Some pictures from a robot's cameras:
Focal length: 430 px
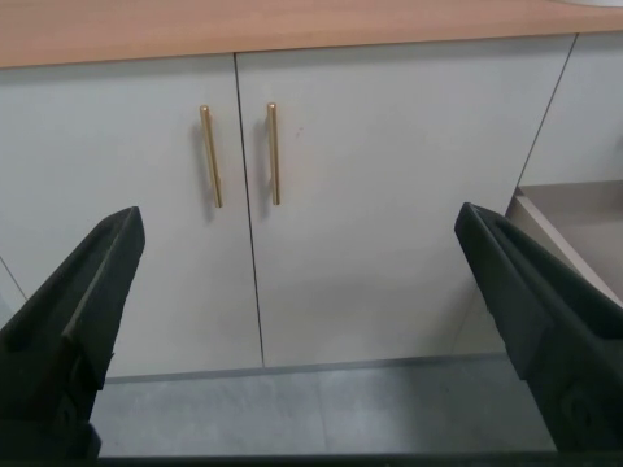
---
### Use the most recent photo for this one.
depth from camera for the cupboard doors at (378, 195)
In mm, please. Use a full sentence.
In camera coordinates, the cupboard doors at (378, 195) have a depth of 659 millimeters.

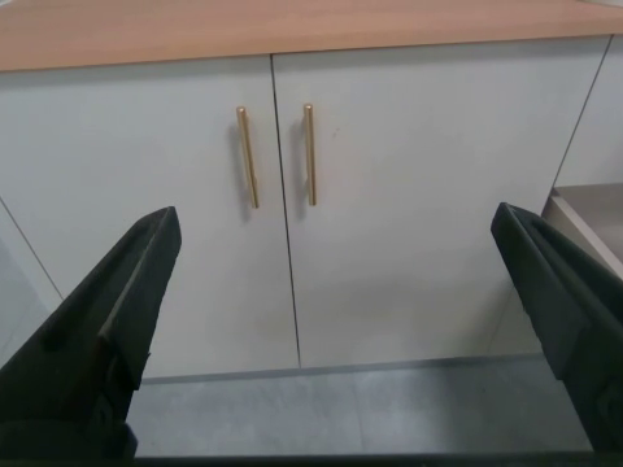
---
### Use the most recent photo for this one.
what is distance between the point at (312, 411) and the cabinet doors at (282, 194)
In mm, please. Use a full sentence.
Measured point to point, the point at (312, 411) and the cabinet doors at (282, 194) are 568 millimeters apart.

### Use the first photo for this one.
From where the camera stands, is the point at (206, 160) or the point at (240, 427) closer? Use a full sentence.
Comparing the point at (206, 160) with the point at (240, 427), the nearer to the camera is the point at (206, 160).

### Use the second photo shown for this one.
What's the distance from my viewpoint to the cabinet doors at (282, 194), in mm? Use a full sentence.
The distance from the camera to the cabinet doors at (282, 194) is 634 millimeters.

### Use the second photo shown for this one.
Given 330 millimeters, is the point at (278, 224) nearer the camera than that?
no

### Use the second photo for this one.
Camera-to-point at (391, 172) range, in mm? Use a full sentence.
The z-distance from the camera to the point at (391, 172) is 621 millimeters.

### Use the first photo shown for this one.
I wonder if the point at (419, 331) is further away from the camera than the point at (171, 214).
yes

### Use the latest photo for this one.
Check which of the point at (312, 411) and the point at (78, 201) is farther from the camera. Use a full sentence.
Measured from the camera, the farther of the point at (312, 411) and the point at (78, 201) is the point at (312, 411).

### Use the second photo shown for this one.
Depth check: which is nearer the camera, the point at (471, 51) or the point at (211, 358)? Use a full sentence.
Of the point at (471, 51) and the point at (211, 358), the one in front from the camera's view is the point at (471, 51).

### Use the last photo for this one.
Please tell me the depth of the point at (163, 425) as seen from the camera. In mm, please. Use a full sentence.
The range from the camera to the point at (163, 425) is 944 millimeters.

